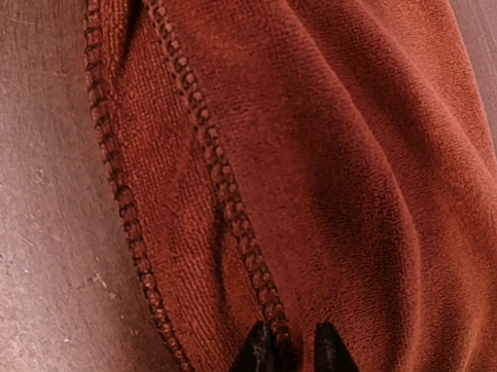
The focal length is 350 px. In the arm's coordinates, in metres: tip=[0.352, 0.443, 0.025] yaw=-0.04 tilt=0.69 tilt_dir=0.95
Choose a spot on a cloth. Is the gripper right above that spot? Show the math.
Cloth: at (289, 116)
Where the gripper would land: (294, 337)
Gap right in the image ≈ -0.003 m
Gap up in the image ≈ 0.064 m
Image right, in the arm's axes = (cos(yaw), sin(yaw)) = (cos(-0.04), sin(-0.04)) = (0.999, -0.040)
Image up, in the arm's axes = (-sin(yaw), cos(yaw)) = (0.040, 0.999)
Move = gap right · image right + gap up · image up = -0.003 · (0.999, -0.040) + 0.064 · (0.040, 0.999) = (0.000, 0.064) m
Target = tip + move = (0.352, 0.443) + (0.000, 0.064) = (0.352, 0.507) m
Length of the move = √(0.000² + 0.064²) = 0.064 m
Lined up (within 0.02 m)? 0.064 ≥ 0.02, so no
